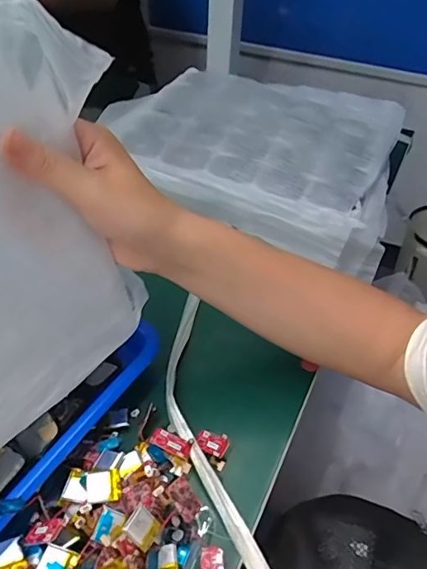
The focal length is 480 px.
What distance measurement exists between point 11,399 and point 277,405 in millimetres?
222

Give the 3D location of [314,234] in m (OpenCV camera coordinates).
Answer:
(0.096, -0.047, 0.455)

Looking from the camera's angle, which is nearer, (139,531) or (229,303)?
(139,531)

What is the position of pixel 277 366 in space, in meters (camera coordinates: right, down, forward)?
(0.055, 0.071, 0.415)

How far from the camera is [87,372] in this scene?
33.2 cm

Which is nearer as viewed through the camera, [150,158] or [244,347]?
[244,347]

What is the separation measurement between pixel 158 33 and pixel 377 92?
0.567 m

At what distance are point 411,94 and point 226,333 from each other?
0.825 meters

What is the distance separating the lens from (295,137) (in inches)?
20.80

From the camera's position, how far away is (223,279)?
1.083 ft

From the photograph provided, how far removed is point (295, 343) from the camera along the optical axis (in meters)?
0.359

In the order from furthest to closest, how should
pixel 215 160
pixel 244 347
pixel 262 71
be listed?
pixel 262 71 > pixel 215 160 > pixel 244 347

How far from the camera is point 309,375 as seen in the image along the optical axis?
0.415m

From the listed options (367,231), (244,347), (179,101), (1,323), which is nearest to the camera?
(1,323)

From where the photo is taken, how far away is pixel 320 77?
3.519ft

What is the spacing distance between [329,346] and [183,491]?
0.145m

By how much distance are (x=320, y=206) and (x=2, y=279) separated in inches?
11.77

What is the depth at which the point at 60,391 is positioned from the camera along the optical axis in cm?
32.1

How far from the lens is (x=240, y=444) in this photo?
41.7 cm

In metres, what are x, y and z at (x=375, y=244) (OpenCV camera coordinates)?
(0.159, -0.040, 0.469)

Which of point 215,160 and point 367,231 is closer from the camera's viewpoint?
point 367,231

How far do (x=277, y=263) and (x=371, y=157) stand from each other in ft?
0.835

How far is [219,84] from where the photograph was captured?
60.5 centimetres
